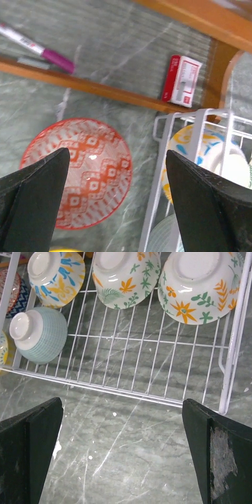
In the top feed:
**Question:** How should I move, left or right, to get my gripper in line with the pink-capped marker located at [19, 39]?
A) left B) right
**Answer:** A)

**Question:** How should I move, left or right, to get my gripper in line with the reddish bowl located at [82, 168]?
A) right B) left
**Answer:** B)

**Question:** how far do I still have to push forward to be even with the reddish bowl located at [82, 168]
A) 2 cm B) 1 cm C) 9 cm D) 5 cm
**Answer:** D)

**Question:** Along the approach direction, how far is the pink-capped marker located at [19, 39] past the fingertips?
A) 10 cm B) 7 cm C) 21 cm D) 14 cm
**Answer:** D)

